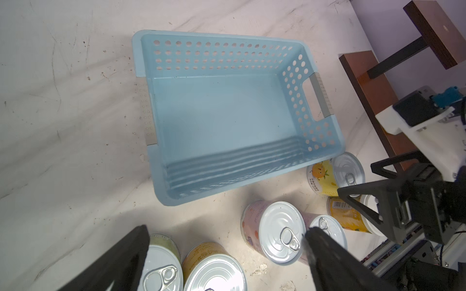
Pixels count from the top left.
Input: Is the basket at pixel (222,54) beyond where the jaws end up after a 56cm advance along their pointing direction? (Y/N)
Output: N
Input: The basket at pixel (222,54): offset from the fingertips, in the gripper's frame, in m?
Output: 0.01m left, 0.09m up, 0.25m forward
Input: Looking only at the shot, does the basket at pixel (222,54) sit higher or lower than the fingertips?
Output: higher
